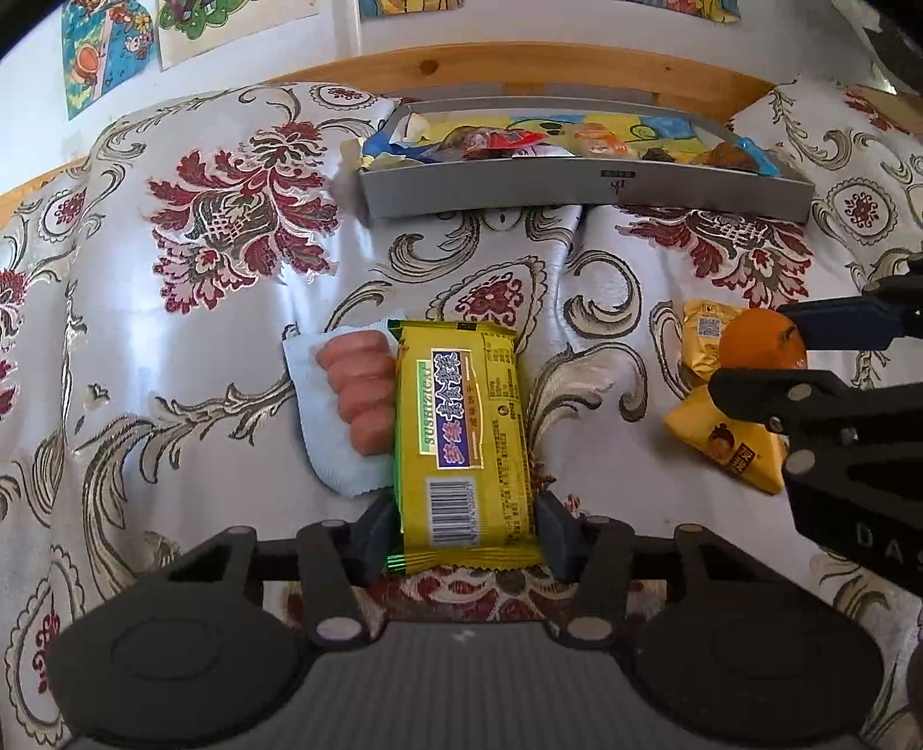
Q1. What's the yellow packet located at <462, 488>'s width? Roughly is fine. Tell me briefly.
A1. 5 centimeters

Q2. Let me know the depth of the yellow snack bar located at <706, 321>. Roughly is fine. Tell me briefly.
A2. Maybe 21 centimeters.

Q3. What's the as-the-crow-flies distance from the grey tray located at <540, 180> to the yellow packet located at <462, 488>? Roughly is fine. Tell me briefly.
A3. About 21 centimeters.

